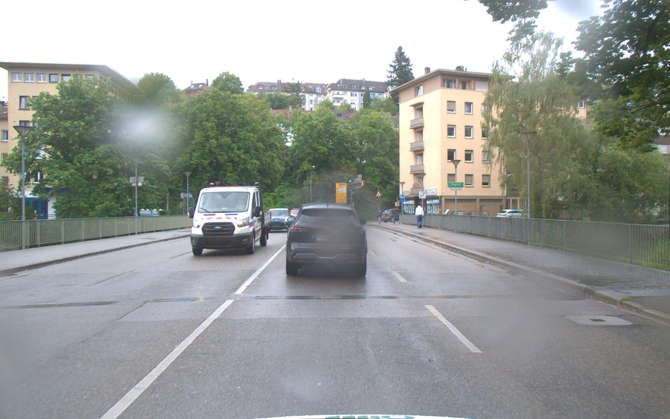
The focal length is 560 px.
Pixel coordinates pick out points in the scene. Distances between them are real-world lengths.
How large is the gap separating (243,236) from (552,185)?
4129 cm

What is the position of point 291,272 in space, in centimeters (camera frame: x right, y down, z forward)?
(-102, 132, 1177)

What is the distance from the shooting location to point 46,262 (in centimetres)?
1610

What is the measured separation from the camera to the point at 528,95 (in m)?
57.2

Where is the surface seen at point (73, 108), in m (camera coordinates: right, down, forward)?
(-26.21, -9.16, 55.40)

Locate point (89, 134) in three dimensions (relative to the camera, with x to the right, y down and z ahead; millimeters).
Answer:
(-23363, -6308, 52337)

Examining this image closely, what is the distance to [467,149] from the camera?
70059 millimetres

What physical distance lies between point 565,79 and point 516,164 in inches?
1599

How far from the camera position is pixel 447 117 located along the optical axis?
226ft

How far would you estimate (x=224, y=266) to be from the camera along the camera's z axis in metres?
14.6

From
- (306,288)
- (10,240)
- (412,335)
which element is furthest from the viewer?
(10,240)

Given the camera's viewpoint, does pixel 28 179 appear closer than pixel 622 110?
No

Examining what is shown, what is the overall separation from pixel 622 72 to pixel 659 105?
90.4 inches

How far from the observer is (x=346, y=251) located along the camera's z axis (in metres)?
11.8

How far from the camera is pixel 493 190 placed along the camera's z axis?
7138cm

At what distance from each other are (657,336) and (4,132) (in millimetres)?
78813

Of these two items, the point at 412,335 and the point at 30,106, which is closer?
the point at 412,335

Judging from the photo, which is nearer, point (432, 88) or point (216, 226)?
point (216, 226)

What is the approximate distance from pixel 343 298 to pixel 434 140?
62.1 metres

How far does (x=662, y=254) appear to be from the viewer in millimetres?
13500

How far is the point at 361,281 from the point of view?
11.8 meters

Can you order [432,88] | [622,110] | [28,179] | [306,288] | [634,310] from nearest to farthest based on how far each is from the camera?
[634,310], [306,288], [622,110], [28,179], [432,88]

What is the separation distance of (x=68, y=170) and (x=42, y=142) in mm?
3265
